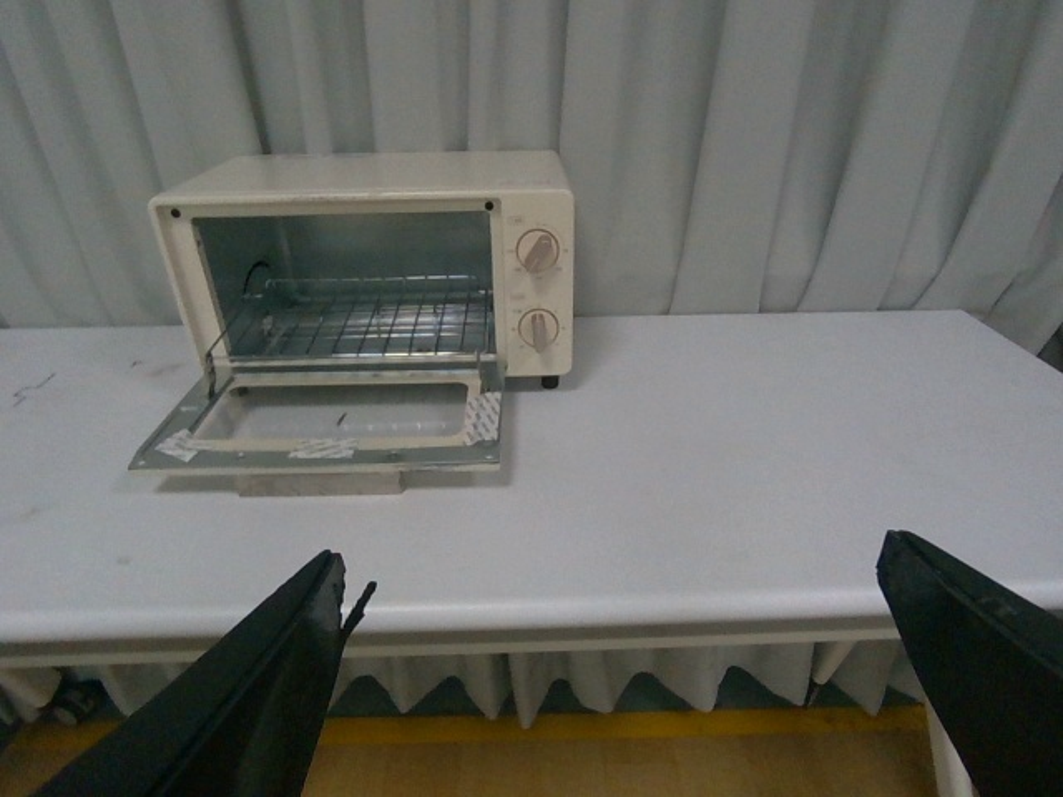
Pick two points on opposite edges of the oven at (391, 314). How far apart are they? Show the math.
Physical span: about 35.4 cm
Edge pixels: (181, 314), (572, 314)
Span in the image = 572 - 181 = 391 px
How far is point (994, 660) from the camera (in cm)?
7.8
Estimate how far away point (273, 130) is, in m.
0.711
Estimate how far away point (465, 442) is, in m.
0.539
